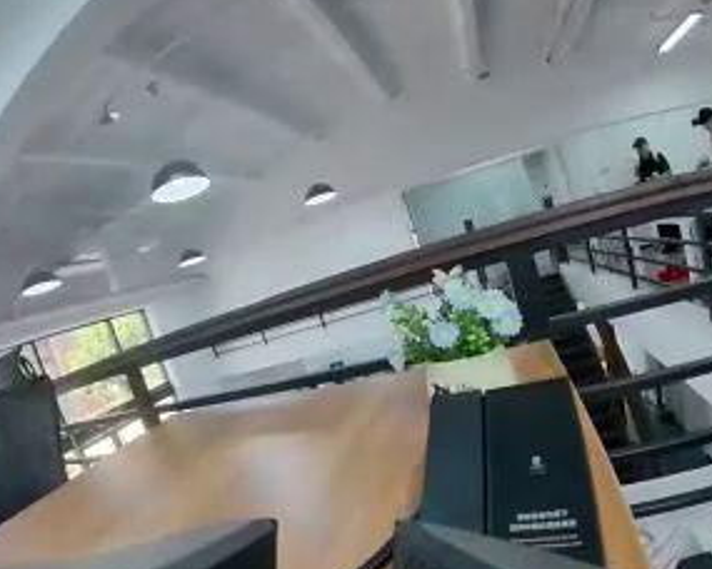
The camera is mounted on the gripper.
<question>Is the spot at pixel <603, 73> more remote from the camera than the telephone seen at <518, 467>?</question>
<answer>yes</answer>
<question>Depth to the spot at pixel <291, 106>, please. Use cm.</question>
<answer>Approximately 496.4 cm.</answer>
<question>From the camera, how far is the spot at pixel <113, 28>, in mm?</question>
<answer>It's 1151 mm away.</answer>
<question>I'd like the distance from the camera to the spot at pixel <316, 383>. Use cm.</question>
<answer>The depth is 96.6 cm.</answer>
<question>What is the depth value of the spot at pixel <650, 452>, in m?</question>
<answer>The camera is 0.757 m from the spot at pixel <650, 452>.</answer>
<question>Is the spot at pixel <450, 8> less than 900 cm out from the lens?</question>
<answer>yes</answer>
